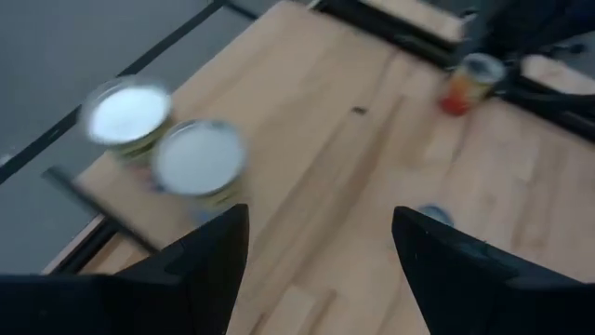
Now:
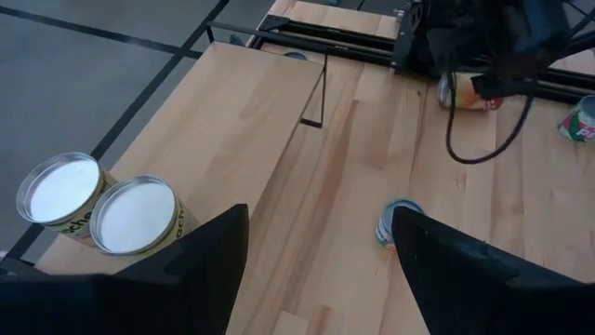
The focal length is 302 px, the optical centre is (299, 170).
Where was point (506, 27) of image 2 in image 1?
moved
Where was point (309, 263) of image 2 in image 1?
[326, 244]
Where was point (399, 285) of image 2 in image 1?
[409, 286]
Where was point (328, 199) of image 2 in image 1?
[357, 187]
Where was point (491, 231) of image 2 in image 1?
hidden
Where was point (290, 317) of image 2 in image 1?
[297, 293]
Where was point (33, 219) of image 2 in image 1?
[95, 135]
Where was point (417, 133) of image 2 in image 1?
[458, 144]
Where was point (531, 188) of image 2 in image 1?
[557, 226]
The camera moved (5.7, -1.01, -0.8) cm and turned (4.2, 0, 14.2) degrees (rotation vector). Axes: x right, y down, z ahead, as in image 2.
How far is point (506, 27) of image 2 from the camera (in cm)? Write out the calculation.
In image 1: it moved, so can't triangulate
Depth ≈ 33.8 cm
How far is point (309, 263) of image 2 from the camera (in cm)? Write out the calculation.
In image 1: (326, 244)
Lens distortion: small
With the camera's turn undone = (326, 244) rotated by (-4.2, 0, -14.2) degrees = (347, 259)
Parallax in x = 347 − 309 = 38 px
Pixels from centre = 347 − 299 = 48 px
Depth = (focal length × move right − pixels from centre × move ahead) / parallax = (302 × 5.7 − 48 × (-0.8)) / 38 = (1721.4 − (-38.4)) / 38 = 1759.8 / 38 = 46.3 cm
